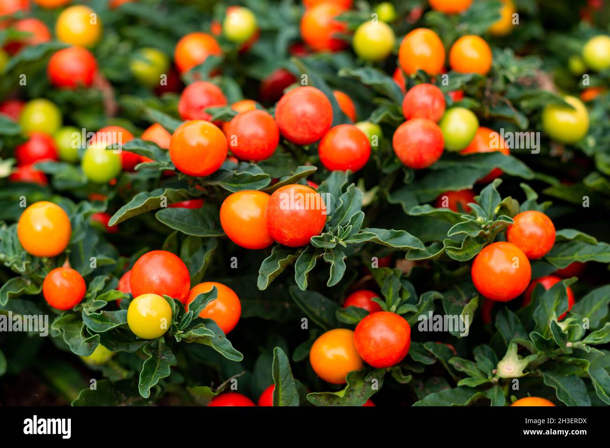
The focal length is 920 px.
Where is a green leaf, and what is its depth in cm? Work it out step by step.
Pixel: (148, 203)
Edges: (108, 222), (185, 190)
Apparent size = √((185 - 108)² + (222 - 190)²) = 83 px
True size ≈ 2.2 cm
Depth = focal length · true size / apparent size = 920 · 2.2 / 83 = 24.4 cm
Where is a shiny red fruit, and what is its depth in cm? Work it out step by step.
Pixel: (200, 100)
Edges: (178, 111), (221, 90)
Apparent size = √((221 - 178)² + (111 - 90)²) = 48 px
True size ≈ 1.5 cm
Depth = focal length · true size / apparent size = 920 · 1.5 / 48 = 28.8 cm
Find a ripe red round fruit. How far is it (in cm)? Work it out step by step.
Pixel: (295, 214)
Edges: (280, 243), (308, 187)
Apparent size = √((308 - 280)² + (243 - 187)²) = 63 px
True size ≈ 1.5 cm
Depth = focal length · true size / apparent size = 920 · 1.5 / 63 = 21.9 cm
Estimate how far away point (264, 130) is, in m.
0.245
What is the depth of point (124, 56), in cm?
34.8
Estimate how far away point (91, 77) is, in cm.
33.6
